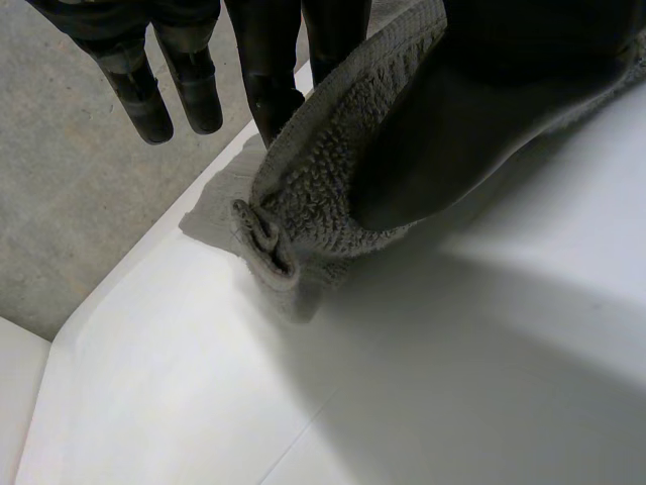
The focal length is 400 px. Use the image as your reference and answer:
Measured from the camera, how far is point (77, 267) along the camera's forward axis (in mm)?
583

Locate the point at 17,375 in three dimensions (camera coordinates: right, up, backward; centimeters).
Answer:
(-35.3, -14.9, -45.3)

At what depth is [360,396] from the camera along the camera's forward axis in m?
0.14

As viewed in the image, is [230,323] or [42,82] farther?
[42,82]

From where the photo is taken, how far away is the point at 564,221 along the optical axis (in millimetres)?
132

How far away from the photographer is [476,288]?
13.7 cm

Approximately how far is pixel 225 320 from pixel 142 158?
1.471ft

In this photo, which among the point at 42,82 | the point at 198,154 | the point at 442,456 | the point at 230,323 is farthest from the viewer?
the point at 198,154

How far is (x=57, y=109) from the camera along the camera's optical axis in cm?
52.9

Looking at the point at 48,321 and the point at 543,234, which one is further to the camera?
the point at 48,321

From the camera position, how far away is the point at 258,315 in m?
0.22

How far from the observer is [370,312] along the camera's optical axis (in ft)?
0.53

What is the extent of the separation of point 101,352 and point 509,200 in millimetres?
353

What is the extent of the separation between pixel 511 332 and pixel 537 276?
21mm

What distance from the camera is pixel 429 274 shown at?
155 millimetres

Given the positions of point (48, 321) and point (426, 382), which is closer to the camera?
point (426, 382)

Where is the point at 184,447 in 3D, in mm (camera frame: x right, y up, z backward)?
(-66, -95, -186)

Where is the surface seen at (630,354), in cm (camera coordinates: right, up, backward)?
(7.5, -2.7, -9.7)

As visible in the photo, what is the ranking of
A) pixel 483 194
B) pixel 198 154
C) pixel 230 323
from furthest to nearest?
pixel 198 154, pixel 230 323, pixel 483 194

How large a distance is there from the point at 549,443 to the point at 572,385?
16 millimetres

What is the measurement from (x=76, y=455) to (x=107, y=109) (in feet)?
1.54

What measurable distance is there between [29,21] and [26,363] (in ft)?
1.41

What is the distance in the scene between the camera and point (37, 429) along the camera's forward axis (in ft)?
1.11
